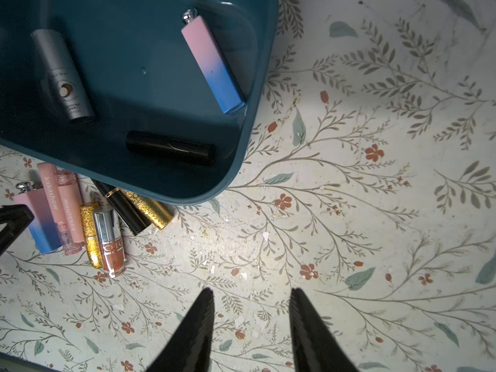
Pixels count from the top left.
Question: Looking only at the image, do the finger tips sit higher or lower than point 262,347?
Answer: Higher

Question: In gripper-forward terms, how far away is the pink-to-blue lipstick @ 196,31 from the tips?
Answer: 5.0 inches

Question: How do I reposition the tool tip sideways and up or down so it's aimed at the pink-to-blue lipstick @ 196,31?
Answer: 1.8 inches to the left, 4.4 inches up

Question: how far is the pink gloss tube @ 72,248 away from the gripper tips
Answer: 10.3 inches

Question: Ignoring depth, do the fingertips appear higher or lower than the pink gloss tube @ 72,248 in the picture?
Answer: Lower

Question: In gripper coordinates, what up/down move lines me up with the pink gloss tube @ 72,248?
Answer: 3.4 inches down

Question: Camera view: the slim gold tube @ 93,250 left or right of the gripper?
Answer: Left

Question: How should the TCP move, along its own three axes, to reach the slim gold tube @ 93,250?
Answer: 7.2 inches to the left, 3.2 inches down, 4.6 inches forward

